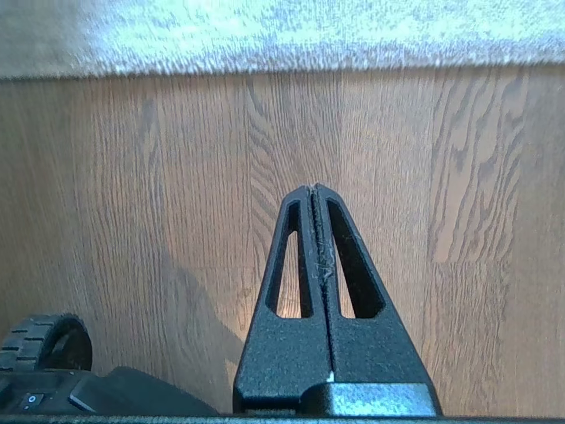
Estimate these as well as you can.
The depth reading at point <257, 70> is 49.8 cm.
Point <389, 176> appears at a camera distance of 52.5 cm.
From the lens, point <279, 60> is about 49.3 cm away.
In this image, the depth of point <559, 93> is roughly 50.6 cm.
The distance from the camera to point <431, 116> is 51.1 cm.
